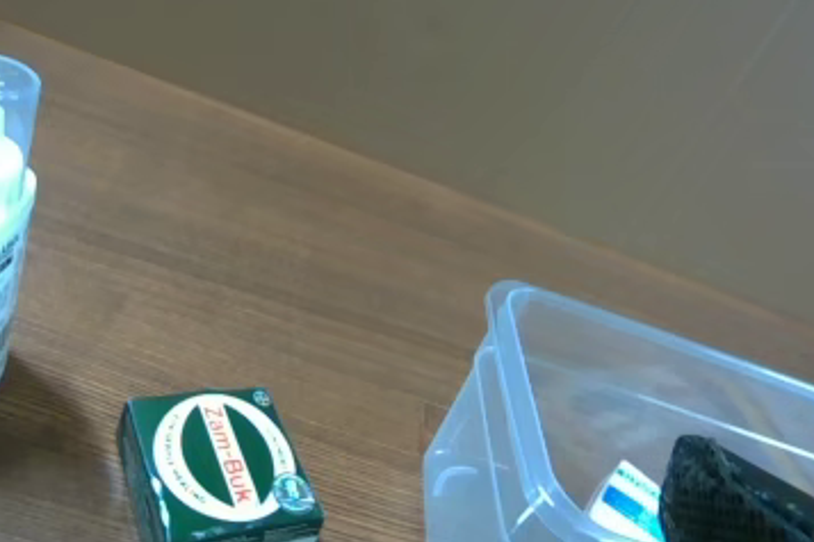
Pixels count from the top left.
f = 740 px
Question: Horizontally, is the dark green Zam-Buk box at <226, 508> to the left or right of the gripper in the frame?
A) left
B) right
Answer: A

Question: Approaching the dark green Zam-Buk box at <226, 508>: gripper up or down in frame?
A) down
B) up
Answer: A

